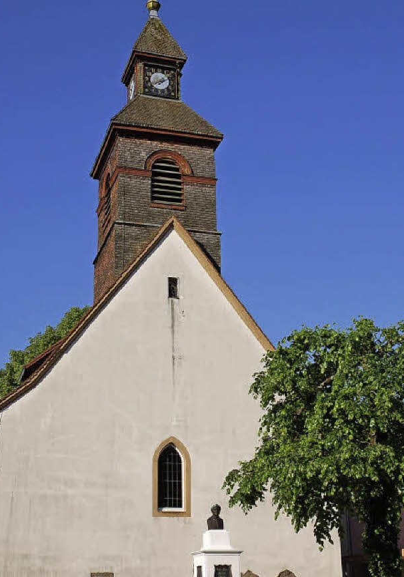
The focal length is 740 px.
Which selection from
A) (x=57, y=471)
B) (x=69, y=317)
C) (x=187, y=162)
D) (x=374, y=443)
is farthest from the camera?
(x=69, y=317)

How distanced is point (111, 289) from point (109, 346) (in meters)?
1.85

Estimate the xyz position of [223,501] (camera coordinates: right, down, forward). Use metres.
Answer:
(0.66, 6.44, 22.41)

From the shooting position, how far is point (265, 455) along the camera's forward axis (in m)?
19.0

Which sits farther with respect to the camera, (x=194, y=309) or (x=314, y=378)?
(x=194, y=309)

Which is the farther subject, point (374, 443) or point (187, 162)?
point (187, 162)

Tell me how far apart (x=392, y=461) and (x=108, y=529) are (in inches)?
345

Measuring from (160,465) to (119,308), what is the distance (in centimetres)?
505

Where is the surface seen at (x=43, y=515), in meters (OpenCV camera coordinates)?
(-4.45, 6.35, 20.55)

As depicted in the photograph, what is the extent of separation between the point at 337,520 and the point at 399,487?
3365 mm

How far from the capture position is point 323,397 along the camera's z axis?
18.0m

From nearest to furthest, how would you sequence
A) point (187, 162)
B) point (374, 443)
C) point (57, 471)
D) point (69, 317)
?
point (374, 443) < point (57, 471) < point (187, 162) < point (69, 317)

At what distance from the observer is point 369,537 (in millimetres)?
18256

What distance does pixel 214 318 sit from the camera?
2453 cm

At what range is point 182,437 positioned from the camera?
2276 cm

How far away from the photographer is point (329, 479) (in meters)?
16.7

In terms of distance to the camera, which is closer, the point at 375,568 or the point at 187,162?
the point at 375,568

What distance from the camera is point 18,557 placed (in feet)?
65.4

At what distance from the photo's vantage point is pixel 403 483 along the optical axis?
55.5 ft

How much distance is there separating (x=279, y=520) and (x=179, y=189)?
1265 centimetres

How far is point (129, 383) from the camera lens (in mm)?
22814

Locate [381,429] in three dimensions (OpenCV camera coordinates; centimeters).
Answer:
(409, 321, 1691)

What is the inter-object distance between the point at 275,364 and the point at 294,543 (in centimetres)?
686
